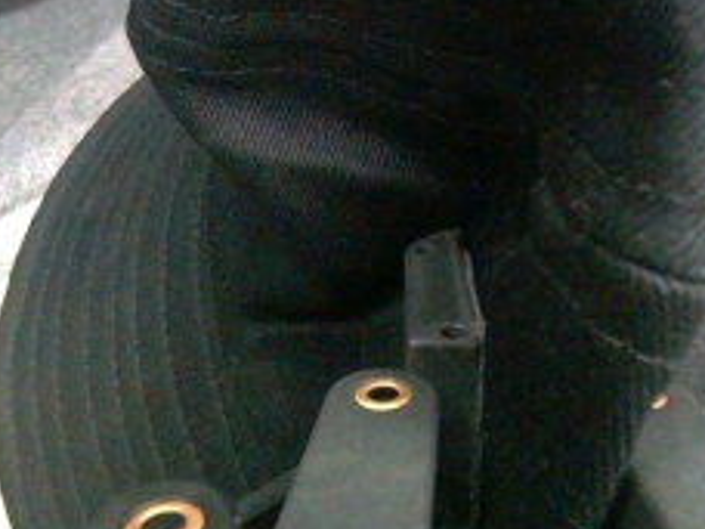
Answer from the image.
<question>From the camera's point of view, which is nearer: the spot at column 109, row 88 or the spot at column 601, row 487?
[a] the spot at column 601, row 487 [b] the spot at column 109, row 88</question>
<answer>[a] the spot at column 601, row 487</answer>
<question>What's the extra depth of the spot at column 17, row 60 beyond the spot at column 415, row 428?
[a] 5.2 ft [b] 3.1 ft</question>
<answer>[a] 5.2 ft</answer>
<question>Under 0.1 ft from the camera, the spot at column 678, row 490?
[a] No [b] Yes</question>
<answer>[a] No</answer>
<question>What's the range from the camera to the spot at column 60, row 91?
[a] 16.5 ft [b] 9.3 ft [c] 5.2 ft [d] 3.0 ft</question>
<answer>[c] 5.2 ft</answer>
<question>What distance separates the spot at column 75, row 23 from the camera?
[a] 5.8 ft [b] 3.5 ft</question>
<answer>[a] 5.8 ft</answer>
